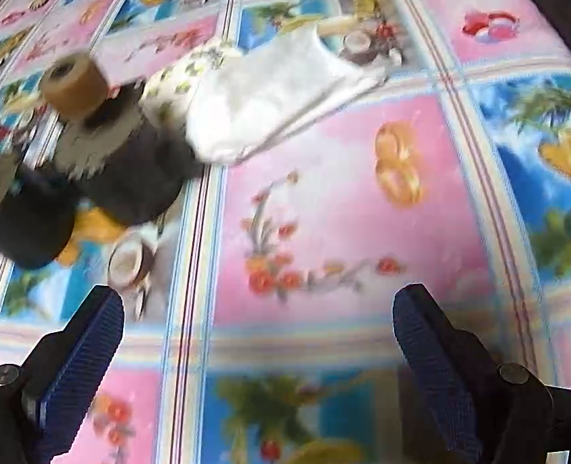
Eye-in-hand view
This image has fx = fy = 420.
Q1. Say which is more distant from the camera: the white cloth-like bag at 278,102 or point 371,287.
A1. The white cloth-like bag at 278,102.

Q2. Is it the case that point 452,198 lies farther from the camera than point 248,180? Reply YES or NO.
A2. NO.

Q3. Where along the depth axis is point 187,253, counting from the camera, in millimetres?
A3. 164 millimetres.

